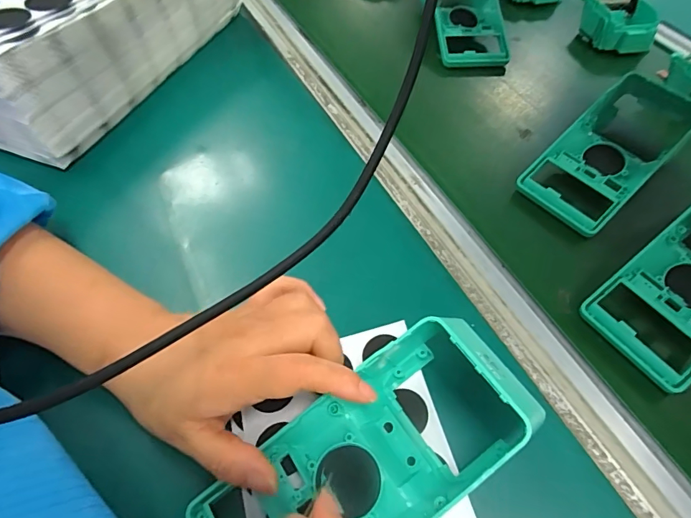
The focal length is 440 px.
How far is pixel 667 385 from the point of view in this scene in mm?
284

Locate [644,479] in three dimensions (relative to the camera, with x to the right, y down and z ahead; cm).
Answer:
(17.7, 13.0, 25.6)

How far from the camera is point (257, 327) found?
0.247 m

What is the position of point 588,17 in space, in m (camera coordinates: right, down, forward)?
(0.307, -0.304, 0.542)

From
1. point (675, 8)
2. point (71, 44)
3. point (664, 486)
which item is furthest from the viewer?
point (675, 8)

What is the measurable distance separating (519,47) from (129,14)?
0.440 meters

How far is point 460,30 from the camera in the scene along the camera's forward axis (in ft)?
1.707

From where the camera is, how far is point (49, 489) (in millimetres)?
206

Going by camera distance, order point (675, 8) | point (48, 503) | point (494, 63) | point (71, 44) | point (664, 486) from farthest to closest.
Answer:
point (675, 8) > point (494, 63) > point (71, 44) > point (664, 486) > point (48, 503)

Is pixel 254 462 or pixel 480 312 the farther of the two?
pixel 480 312

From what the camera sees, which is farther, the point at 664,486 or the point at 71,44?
the point at 71,44

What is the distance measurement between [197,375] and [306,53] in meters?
0.409

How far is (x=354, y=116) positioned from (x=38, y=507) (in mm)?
374

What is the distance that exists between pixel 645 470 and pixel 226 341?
257 millimetres

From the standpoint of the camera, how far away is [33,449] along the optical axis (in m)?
0.213

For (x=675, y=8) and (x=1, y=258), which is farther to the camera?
(x=675, y=8)

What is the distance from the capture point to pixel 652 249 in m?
0.324

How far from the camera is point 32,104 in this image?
34.5 cm

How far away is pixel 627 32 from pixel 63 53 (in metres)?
0.583

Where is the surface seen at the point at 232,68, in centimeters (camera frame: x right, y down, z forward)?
(-12.4, -21.1, 49.7)

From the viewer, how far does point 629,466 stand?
26.0cm

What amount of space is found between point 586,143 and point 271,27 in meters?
0.384

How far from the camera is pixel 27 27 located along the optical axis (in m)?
0.341
